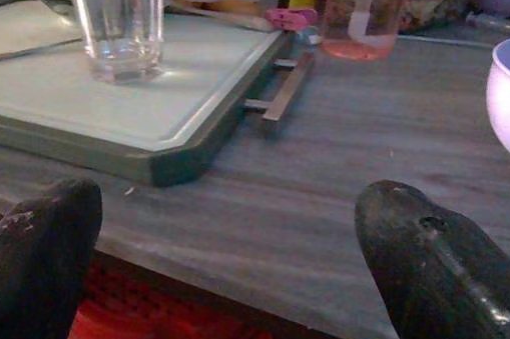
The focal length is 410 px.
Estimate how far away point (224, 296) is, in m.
0.185
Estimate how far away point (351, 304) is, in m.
0.167
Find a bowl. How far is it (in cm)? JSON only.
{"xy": [505, 75], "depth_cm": 21.0}
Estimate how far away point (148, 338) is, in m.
0.460
